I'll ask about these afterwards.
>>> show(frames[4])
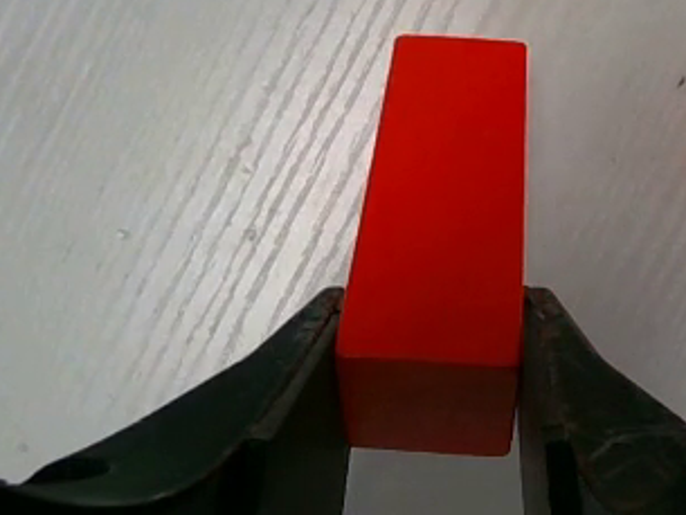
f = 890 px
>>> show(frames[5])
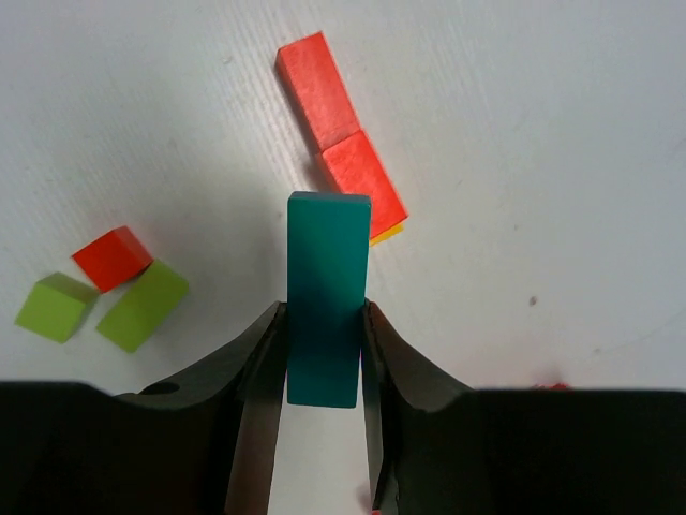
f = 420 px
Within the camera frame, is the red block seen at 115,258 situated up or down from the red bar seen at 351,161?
down
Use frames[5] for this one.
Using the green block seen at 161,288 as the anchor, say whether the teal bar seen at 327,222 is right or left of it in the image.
right
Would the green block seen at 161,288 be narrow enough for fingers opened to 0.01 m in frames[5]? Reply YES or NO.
NO
